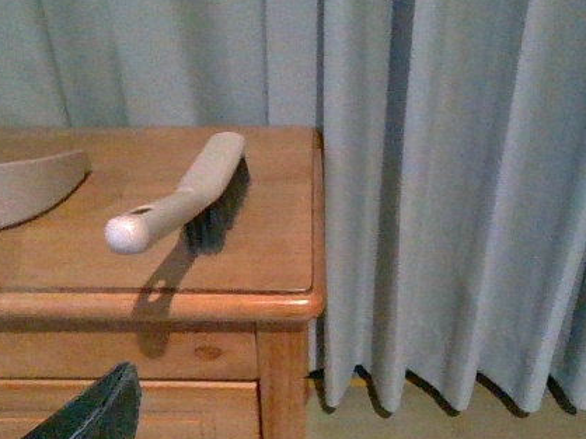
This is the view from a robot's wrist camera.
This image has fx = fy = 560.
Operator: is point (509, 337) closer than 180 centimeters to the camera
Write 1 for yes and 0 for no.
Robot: 1
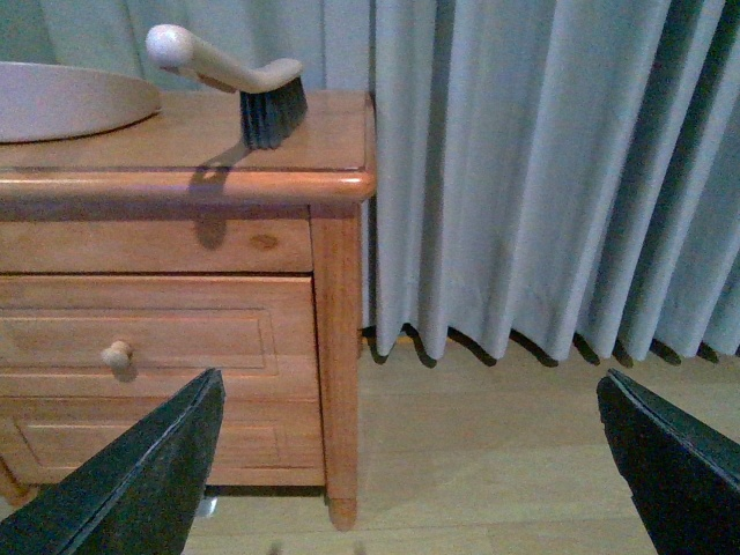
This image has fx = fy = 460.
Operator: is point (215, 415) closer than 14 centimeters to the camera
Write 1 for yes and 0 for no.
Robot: 1
